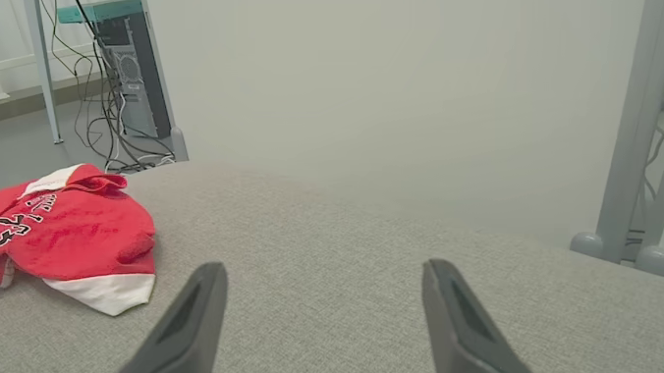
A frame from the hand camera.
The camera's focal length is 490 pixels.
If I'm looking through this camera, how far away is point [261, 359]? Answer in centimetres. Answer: Approx. 25.7 cm.
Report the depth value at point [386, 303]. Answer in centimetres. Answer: Approx. 29.5 cm.
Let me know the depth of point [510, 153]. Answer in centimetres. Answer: Approx. 63.3 cm.
